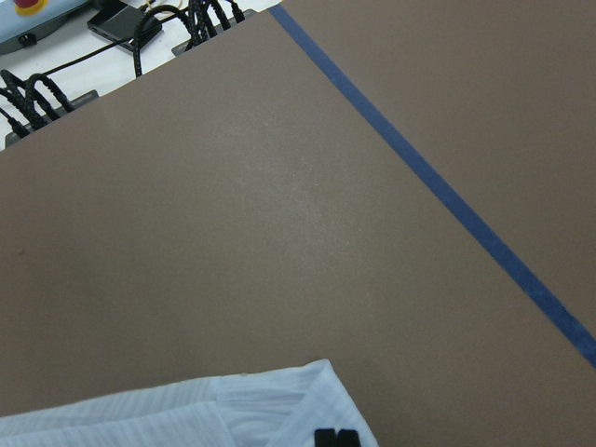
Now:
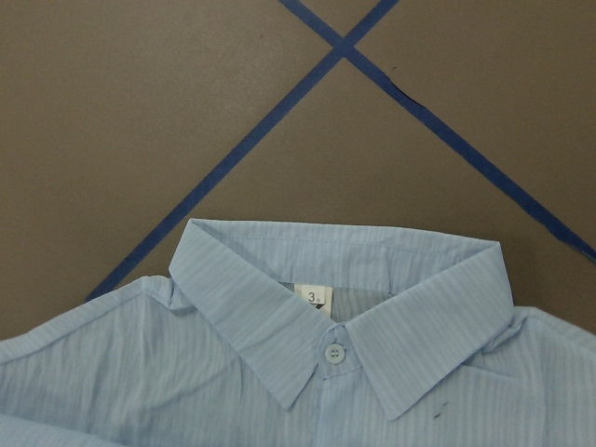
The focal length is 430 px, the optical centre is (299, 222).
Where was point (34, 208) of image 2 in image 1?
out of view
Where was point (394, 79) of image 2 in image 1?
out of view
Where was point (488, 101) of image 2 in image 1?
out of view
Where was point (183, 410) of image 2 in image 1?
out of view
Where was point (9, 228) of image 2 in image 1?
out of view
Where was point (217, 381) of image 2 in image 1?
out of view
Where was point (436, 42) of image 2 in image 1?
out of view
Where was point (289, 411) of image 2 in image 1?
out of view
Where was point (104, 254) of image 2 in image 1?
out of view
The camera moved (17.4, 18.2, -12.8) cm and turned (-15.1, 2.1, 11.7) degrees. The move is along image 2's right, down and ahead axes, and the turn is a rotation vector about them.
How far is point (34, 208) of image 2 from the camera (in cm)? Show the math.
In image 1: out of view, so can't triangulate
Depth by eye ≈ 31.5 cm
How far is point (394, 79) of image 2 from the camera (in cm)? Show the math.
In image 1: out of view, so can't triangulate
Depth by eye ≈ 29.9 cm
